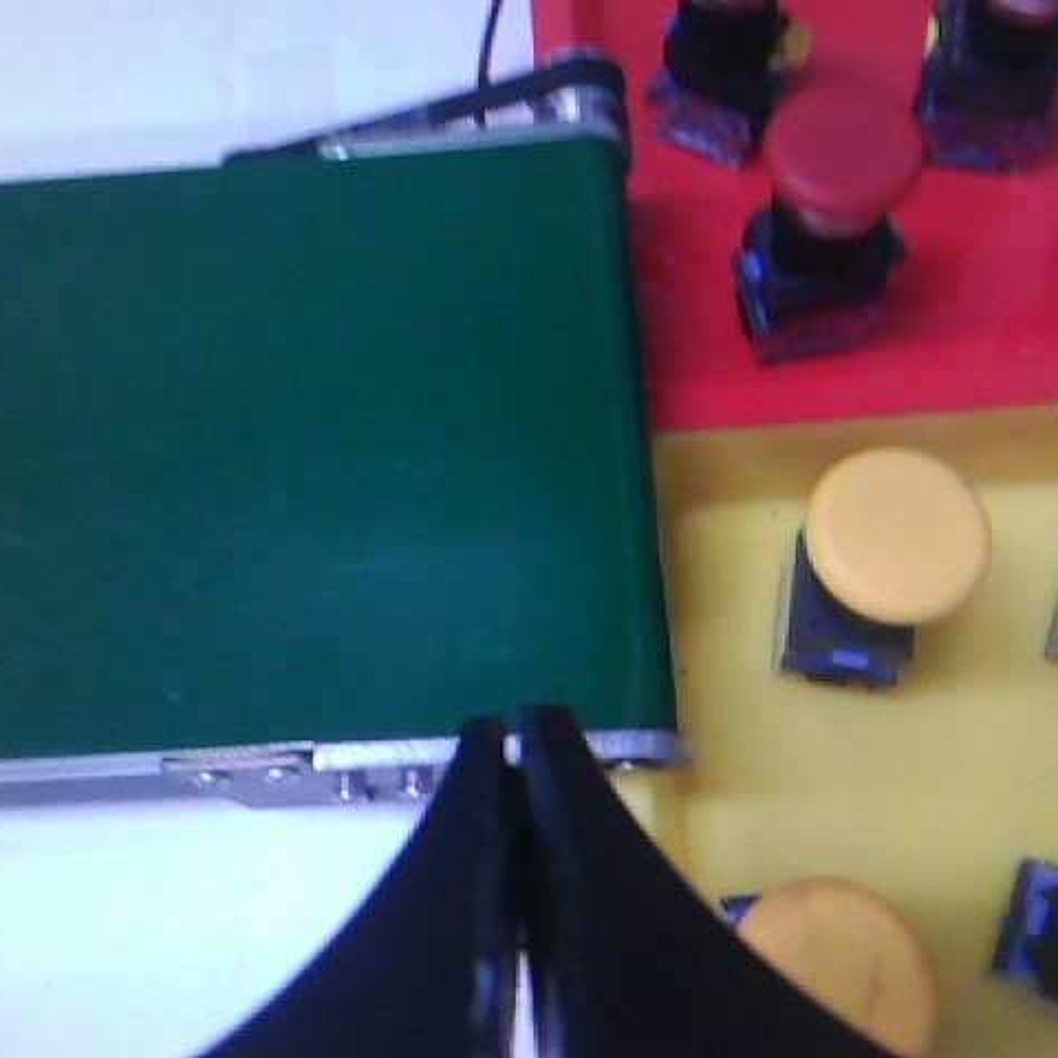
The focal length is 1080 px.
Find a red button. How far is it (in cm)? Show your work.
Pixel: (840, 142)
Edges: (791, 99), (896, 204)
Apparent span = sqrt((896 - 791)^2 + (204 - 99)^2) = 148 px
Real span: about 3.7 cm
Depth = focal length * real span / apparent span = 1080 * 3.7 / 148 = 27.0 cm
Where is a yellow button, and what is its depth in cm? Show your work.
Pixel: (895, 523)
Edges: (805, 535), (988, 535)
Apparent span = 988 - 805 = 183 px
Real span: about 3.7 cm
Depth = focal length * real span / apparent span = 1080 * 3.7 / 183 = 21.8 cm
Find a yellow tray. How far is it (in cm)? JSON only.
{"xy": [915, 792], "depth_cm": 28.5}
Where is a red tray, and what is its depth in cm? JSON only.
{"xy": [1003, 314], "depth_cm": 32.8}
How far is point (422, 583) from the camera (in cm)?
24.2
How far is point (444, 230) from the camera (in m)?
0.273
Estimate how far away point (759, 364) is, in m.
0.323
